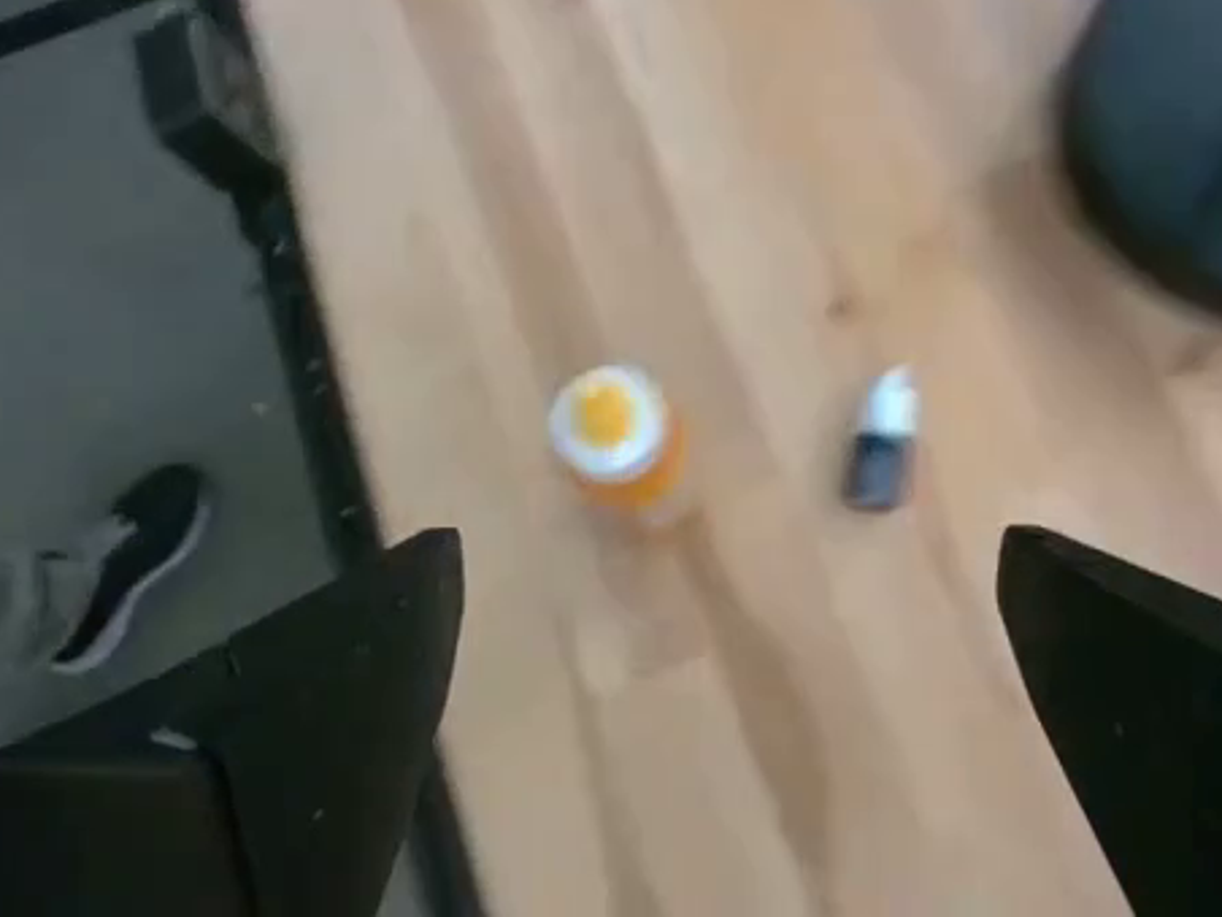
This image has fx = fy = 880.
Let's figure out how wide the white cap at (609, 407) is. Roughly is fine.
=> 3 centimetres.
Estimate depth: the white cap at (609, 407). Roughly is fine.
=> 21 centimetres.
